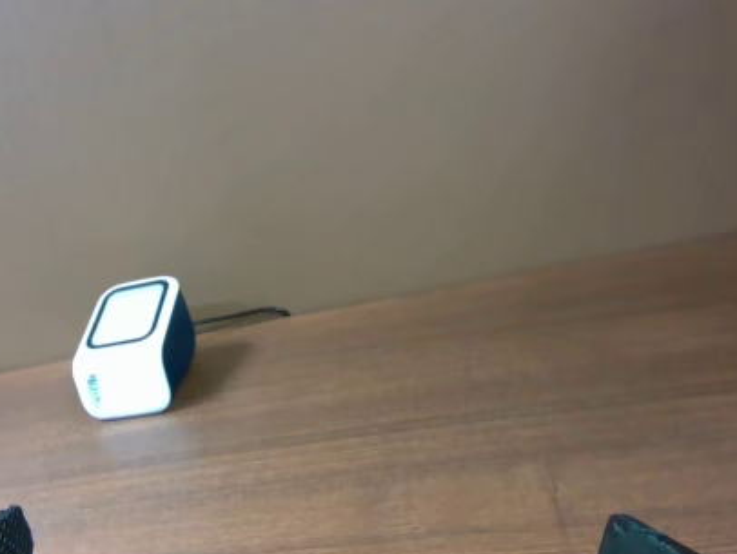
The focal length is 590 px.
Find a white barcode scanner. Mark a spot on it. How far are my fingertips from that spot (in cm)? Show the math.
Where the fingertips would meet: pixel (312, 541), depth ≈ 9.5 cm
White barcode scanner: pixel (135, 351), depth ≈ 51.1 cm
Forward = object depth − fingertip depth = 51.1 − 9.5 = 41.6 cm
Right of the fingertips ≈ -15.5 cm
Down from the fingertips ≈ -1.2 cm
Straight-line distance = √(forward² + right² + down²) = √(41.6² + (-15.5)² + (-1.2)²) = 44.4 cm
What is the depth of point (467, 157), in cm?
55.7
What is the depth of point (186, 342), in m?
0.58
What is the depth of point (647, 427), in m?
0.36
